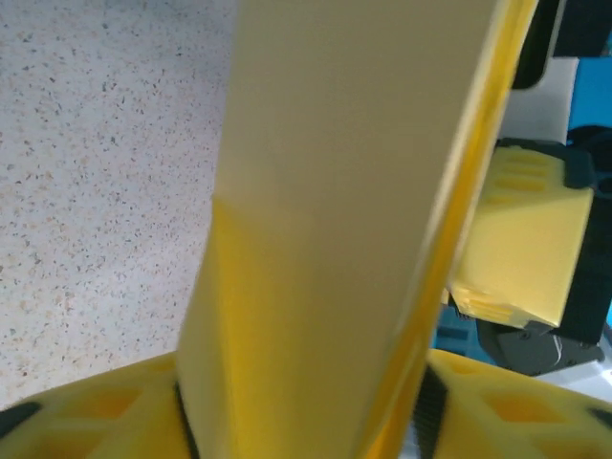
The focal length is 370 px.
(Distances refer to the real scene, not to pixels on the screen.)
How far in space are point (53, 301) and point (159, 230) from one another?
0.314 feet

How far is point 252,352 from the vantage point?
74 millimetres

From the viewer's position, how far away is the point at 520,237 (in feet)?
0.279

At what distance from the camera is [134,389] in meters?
0.071

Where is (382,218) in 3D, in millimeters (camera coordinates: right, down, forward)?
(12, -2, 60)

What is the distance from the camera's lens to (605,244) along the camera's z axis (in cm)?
13.1

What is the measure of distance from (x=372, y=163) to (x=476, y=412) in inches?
1.79

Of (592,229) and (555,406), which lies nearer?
(555,406)

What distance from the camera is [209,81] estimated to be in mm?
340

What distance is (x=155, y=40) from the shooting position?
26.8 centimetres

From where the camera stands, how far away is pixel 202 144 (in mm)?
337

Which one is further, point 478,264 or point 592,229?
point 592,229

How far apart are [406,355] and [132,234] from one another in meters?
0.246

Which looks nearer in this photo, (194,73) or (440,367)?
(440,367)

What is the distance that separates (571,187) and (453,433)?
67mm

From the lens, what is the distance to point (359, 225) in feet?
0.205

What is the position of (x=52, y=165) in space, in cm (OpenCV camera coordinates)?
(-13.8, -3.4, 20.0)

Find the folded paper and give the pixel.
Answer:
[325, 191]
